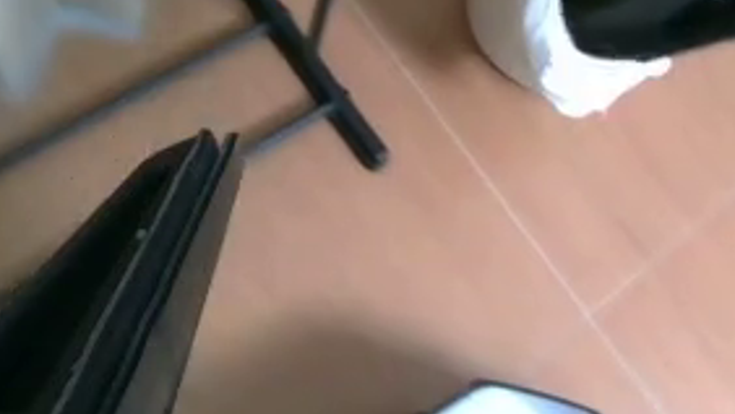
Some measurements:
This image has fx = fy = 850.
> How much distance separates the camera from the point at <92, 24>, in feet?
4.3 ft
> How far from the camera would you say the point at <551, 196> is, in feet?
4.6 ft
> What distance is the point at <353, 152> from the camera at, in feet?
4.5 ft
> How far does the camera sit from the point at <32, 89>, in feet?
4.3 ft
> depth of the point at <652, 233>
Measure in feet.
4.7 ft
> Depth reading at the point at <108, 147>, in feet?
4.3 ft
> What distance separates the point at <311, 238> from the camera, in feet?
4.3 ft
